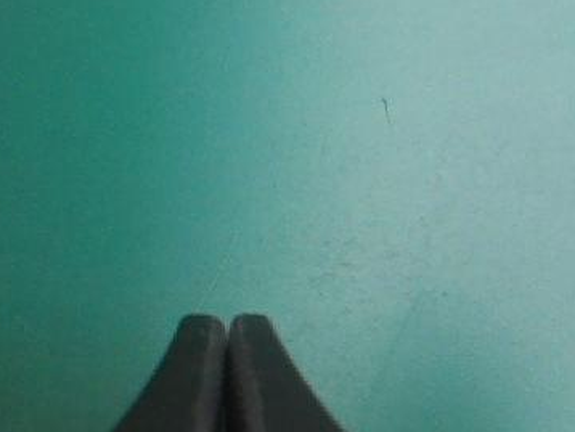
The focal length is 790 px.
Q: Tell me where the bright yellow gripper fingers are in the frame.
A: They're dark, not yellow, and at the bottom.
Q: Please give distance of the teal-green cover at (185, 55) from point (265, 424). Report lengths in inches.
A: 12.6
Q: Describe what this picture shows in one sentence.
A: A plain teal-green surface with a few small dark marks and faint scratches fills the view, with the two dark tips of a gripper at the bottom edge.
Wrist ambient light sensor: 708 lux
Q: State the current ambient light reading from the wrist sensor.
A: 708 lux
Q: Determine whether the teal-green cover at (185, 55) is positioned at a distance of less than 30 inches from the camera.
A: Yes
